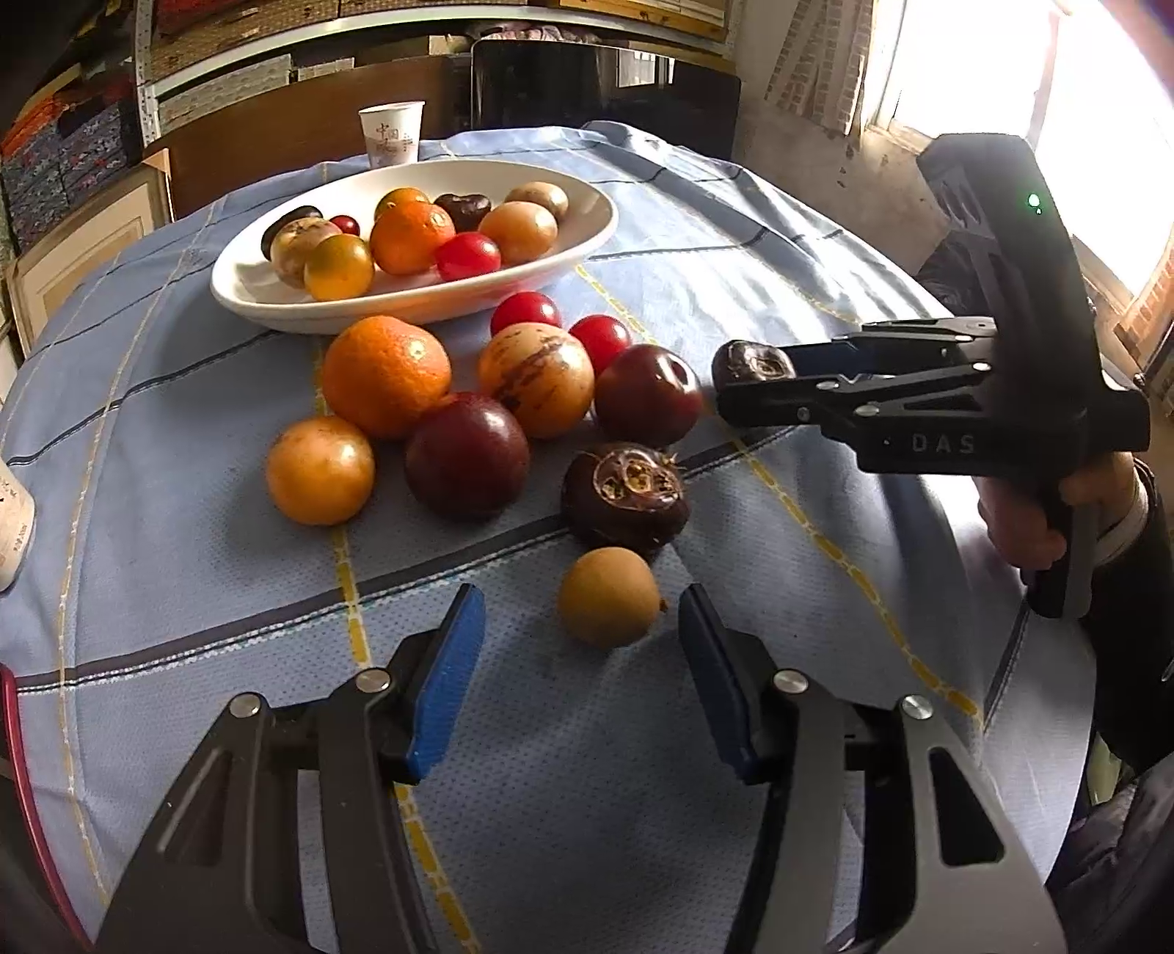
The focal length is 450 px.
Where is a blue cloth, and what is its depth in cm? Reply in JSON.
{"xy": [580, 816], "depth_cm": 9.2}
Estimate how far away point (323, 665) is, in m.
0.11
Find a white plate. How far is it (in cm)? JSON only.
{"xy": [246, 282], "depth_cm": 19.8}
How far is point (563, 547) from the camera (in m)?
0.14
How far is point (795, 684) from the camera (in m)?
0.07
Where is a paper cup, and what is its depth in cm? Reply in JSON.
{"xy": [393, 124], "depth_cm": 32.7}
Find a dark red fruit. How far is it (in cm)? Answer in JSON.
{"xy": [467, 461], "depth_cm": 12.5}
